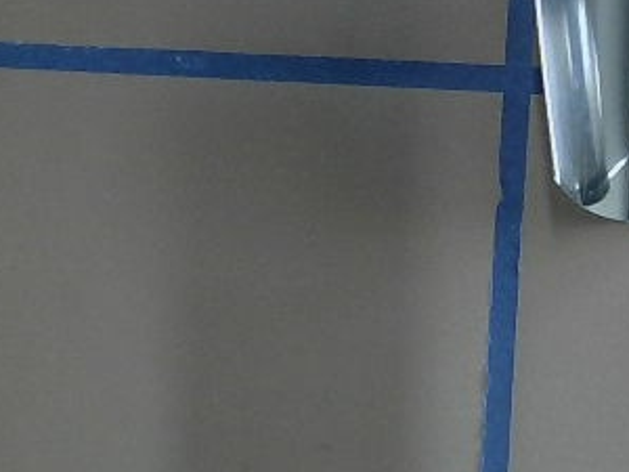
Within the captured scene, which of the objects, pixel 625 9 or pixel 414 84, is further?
pixel 414 84

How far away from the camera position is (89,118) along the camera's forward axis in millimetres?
379

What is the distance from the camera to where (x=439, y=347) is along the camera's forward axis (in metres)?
0.357

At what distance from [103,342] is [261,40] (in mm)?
128

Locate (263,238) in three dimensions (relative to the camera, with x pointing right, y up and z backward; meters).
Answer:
(-0.019, -0.001, -0.368)

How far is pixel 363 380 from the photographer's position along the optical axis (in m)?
0.364

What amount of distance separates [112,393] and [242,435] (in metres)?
0.052

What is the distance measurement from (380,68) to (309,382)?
0.391 ft

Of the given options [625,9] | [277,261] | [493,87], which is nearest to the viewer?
[625,9]

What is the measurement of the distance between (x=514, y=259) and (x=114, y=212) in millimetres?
151

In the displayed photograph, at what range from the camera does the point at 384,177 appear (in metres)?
0.357

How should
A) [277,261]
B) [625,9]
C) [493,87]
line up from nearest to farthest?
[625,9]
[493,87]
[277,261]

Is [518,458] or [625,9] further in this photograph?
[518,458]

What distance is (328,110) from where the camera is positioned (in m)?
0.359

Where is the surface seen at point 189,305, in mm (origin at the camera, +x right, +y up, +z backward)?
(-46, -25, -376)

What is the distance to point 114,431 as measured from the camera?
0.386 metres

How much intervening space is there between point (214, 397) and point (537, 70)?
17.0cm

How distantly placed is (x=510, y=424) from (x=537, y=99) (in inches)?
4.68

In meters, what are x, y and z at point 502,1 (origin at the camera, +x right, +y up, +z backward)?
(0.068, 0.085, -0.343)

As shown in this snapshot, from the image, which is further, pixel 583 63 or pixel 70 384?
pixel 70 384

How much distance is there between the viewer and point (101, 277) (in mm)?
382

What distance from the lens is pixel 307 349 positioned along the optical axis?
1.206 feet

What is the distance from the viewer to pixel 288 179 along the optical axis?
0.365 meters
